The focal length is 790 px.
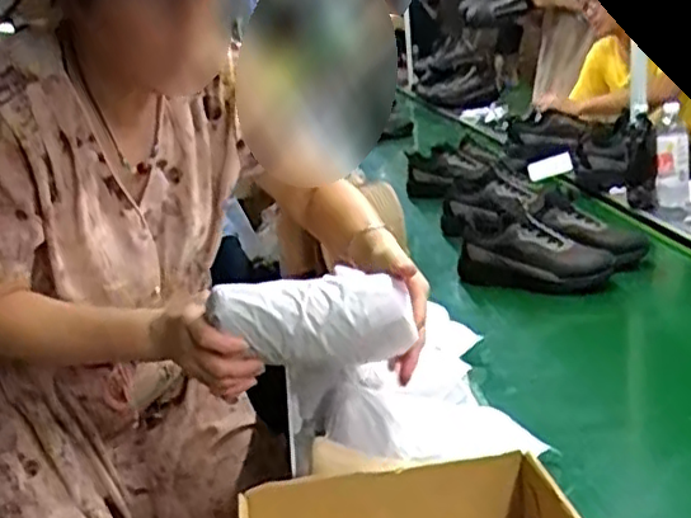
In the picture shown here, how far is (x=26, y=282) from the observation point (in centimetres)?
88.9

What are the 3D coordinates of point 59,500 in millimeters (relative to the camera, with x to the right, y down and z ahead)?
(-395, 333, 1068)

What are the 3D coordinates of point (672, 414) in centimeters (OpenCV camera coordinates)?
(43.1, 20.5, 105.6)

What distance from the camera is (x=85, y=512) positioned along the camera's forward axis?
1074mm

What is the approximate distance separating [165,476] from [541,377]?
588 mm

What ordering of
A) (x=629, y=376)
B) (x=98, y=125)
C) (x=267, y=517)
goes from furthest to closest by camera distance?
(x=629, y=376), (x=98, y=125), (x=267, y=517)

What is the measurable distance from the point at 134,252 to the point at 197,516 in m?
0.483

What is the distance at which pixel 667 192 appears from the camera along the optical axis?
1.783 m

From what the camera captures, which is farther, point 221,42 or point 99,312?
point 221,42

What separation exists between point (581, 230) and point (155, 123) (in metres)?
0.894

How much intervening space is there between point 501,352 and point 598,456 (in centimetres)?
31.4

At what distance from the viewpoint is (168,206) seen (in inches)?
39.27

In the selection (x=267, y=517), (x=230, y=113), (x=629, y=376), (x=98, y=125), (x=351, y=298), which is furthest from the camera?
(x=629, y=376)

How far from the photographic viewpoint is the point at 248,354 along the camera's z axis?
77.8cm

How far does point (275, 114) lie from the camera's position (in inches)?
44.02

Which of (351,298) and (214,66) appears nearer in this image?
(351,298)

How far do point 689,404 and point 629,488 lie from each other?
23.2 centimetres

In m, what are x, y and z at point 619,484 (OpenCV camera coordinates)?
(0.310, 0.255, 0.905)

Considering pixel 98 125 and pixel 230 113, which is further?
pixel 230 113

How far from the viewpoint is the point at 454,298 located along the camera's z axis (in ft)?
4.612

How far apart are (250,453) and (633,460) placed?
56.3 centimetres

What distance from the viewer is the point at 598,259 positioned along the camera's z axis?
4.549 feet

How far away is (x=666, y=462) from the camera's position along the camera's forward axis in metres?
0.948
